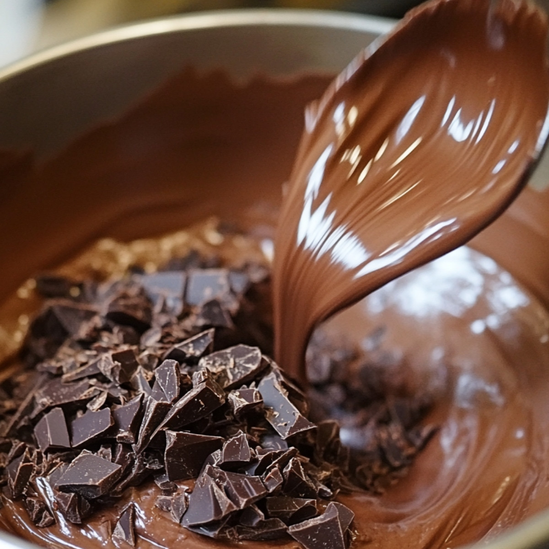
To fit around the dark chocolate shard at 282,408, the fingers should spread 1 cm.
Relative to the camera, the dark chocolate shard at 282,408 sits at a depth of 29 cm.
